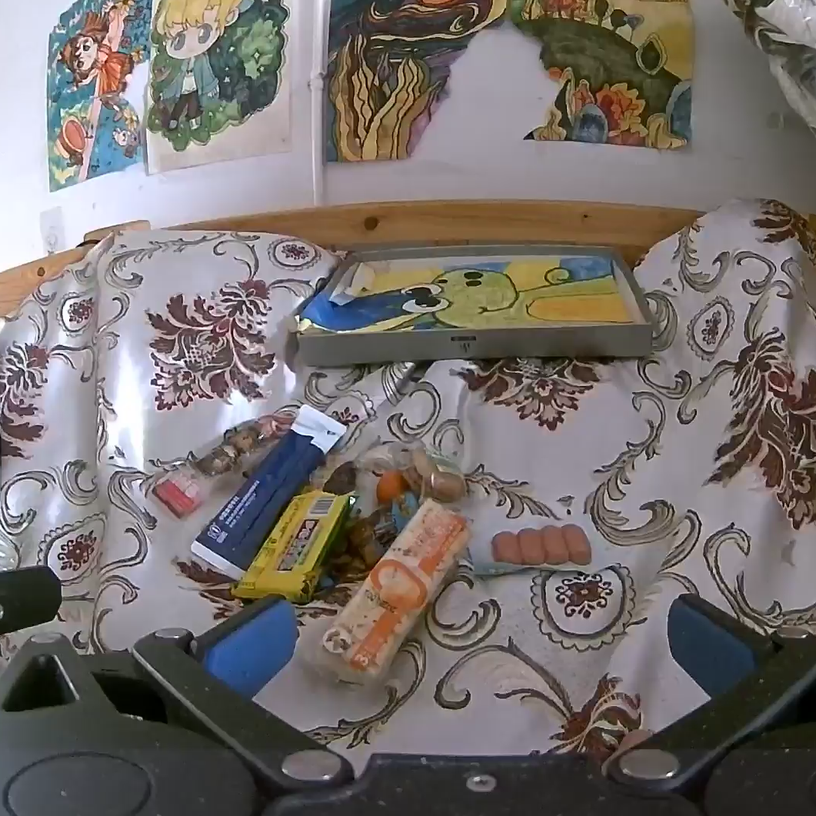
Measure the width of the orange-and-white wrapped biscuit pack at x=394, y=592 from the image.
35mm
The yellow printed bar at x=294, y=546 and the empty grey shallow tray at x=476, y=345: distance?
264mm
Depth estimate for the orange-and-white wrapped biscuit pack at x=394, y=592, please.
301mm
